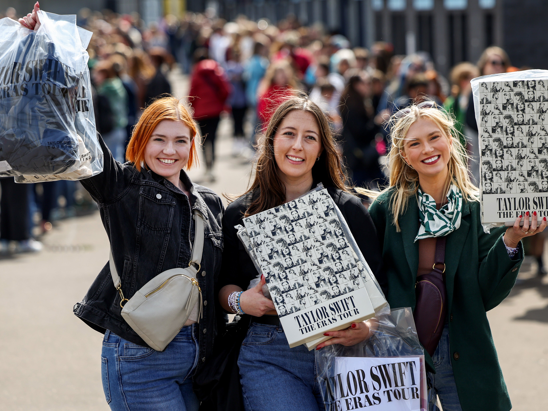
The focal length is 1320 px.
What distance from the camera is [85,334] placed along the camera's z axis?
1167cm

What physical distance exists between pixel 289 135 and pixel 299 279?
2.54ft

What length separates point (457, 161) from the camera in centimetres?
586

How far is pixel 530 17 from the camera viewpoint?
78.8ft

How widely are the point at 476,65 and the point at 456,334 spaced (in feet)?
82.1

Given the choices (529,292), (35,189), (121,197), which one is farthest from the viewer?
(35,189)

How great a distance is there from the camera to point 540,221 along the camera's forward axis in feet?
16.2

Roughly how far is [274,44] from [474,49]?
476cm

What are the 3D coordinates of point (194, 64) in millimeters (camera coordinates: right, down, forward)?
(-1482, -2640, 24822)

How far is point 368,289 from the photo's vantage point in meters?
5.02

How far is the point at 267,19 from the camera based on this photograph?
60753 millimetres

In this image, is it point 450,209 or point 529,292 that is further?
point 529,292

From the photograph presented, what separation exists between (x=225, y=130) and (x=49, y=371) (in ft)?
84.0

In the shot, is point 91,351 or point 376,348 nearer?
point 376,348

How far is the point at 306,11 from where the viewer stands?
52.1 m

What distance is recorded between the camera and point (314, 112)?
18.6 ft

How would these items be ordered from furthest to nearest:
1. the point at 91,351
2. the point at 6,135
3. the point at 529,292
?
the point at 529,292 → the point at 91,351 → the point at 6,135

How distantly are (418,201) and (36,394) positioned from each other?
4636mm

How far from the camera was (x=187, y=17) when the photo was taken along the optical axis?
55868mm

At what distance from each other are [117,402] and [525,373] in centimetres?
528

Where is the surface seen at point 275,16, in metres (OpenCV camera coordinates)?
(0.08, -8.50, 59.44)

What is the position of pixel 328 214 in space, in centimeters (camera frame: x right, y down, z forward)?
(21, 3, 523)

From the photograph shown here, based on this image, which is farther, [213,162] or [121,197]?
[213,162]
